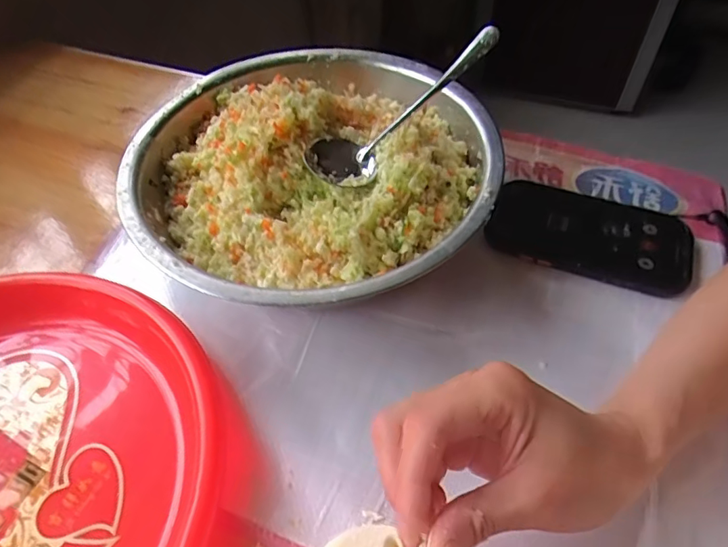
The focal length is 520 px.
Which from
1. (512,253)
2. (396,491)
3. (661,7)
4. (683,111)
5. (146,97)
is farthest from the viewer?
(683,111)

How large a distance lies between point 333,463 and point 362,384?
5.7 centimetres

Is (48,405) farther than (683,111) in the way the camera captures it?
No

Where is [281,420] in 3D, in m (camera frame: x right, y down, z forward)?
(-0.053, 0.094, 0.332)

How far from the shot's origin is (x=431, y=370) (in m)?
0.356

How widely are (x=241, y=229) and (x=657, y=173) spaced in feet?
1.206

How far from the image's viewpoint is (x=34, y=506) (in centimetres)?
30.4

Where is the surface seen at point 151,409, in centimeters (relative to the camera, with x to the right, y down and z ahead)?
(-13.7, 8.7, 33.3)

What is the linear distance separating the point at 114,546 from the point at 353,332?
192 millimetres

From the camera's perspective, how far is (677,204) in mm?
446

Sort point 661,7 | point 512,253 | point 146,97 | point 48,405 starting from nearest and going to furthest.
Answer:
1. point 48,405
2. point 512,253
3. point 146,97
4. point 661,7

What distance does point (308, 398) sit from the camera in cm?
34.4

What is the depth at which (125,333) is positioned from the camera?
0.363 metres

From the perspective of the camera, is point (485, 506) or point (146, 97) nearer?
point (485, 506)

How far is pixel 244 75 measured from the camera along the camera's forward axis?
18.35 inches

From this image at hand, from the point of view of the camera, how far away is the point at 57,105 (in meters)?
0.570

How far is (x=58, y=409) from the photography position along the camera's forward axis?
0.342m

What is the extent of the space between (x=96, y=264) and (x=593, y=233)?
408mm

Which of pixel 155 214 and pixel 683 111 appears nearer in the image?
pixel 155 214

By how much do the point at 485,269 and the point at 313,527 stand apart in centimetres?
22.2

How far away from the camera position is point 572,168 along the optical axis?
0.475 m

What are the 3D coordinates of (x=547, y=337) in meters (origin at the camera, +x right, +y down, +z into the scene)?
(0.130, 0.045, 0.366)

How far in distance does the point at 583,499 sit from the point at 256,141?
0.299 m
